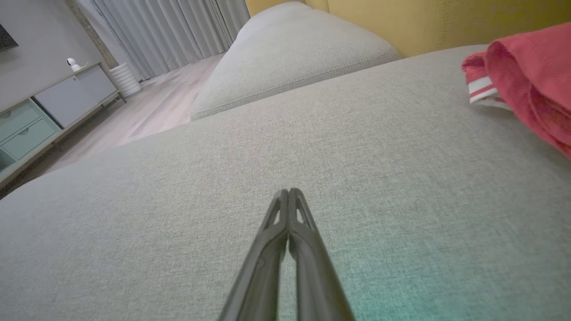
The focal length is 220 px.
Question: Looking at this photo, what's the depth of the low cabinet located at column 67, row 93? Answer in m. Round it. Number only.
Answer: 1.9

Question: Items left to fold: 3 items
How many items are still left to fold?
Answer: There are 3 items left to fold.

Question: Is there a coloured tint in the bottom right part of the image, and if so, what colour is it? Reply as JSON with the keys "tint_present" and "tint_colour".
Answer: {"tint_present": true, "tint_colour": "green"}

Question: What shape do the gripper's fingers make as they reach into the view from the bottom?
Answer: A narrow, pointed wedge

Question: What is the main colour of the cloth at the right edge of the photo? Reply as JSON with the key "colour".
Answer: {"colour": "red"}

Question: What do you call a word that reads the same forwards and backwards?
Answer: A palindrome

